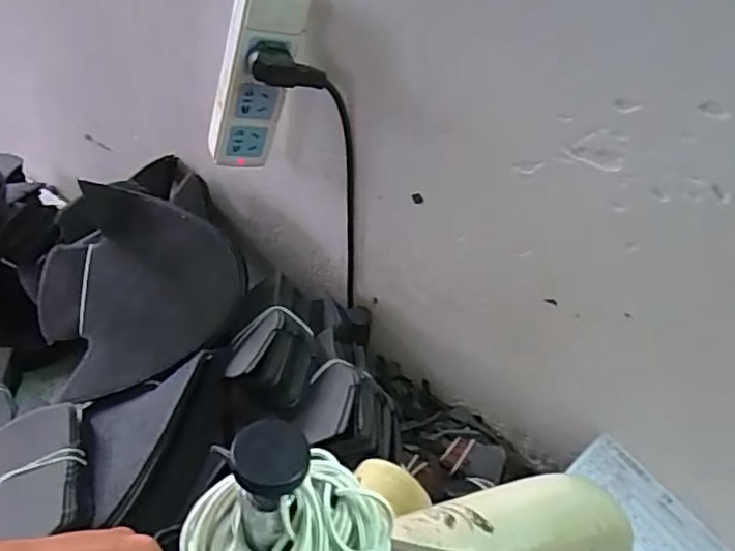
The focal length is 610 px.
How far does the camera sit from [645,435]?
50.6 centimetres

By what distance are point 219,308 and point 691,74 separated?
0.397 meters

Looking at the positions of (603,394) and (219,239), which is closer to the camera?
(603,394)

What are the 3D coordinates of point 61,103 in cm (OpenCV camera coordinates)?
(-44.9, -25.2, 84.2)

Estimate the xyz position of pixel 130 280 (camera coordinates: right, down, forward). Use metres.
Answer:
(-0.223, 0.005, 0.556)

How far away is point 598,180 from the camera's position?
41.4 centimetres

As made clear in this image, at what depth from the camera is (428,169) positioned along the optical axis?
496mm

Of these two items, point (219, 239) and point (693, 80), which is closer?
point (693, 80)

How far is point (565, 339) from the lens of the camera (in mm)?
501

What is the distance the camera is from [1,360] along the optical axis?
0.598 meters

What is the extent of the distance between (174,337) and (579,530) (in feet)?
1.206

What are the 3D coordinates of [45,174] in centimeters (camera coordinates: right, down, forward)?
(-51.6, -16.2, 92.2)

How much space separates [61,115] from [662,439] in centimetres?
85.3

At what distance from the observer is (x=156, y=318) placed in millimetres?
541

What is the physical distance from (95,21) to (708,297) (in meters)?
0.710

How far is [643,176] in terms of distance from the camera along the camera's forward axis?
1.299 ft

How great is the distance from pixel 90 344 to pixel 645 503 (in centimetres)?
49.3

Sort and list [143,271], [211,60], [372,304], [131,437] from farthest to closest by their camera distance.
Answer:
[211,60], [372,304], [143,271], [131,437]

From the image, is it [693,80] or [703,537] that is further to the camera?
[703,537]

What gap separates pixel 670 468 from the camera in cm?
50.8

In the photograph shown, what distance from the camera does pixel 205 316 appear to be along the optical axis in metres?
0.539

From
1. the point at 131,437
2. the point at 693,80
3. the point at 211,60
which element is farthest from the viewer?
the point at 211,60

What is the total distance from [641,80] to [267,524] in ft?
1.048
